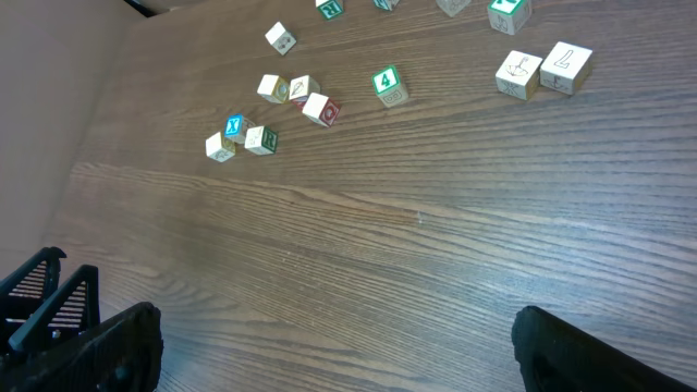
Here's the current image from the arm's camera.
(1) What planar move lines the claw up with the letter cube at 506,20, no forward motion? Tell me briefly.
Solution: Go 15.9 centimetres right and 8.4 centimetres up.
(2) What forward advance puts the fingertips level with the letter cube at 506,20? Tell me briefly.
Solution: 32.0 centimetres ahead.
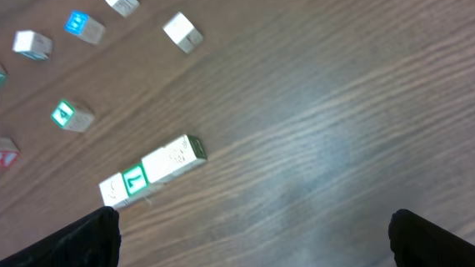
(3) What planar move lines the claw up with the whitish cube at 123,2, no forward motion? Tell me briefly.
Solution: Go 18.8 centimetres left and 6.8 centimetres up.
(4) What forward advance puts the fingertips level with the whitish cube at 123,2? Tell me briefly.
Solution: 32.4 centimetres ahead.
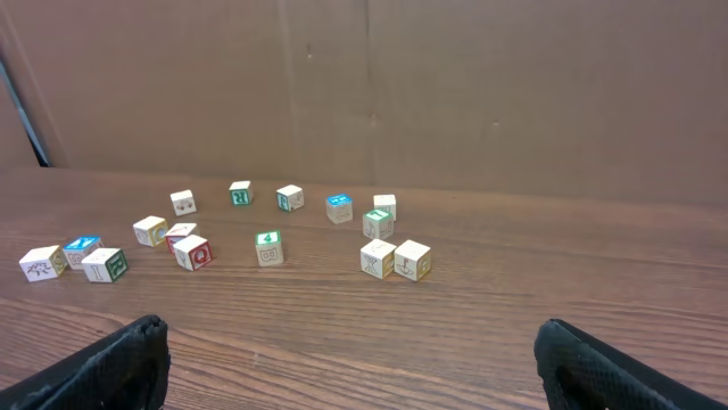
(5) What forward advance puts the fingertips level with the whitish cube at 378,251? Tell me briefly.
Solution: 27.7 centimetres ahead.
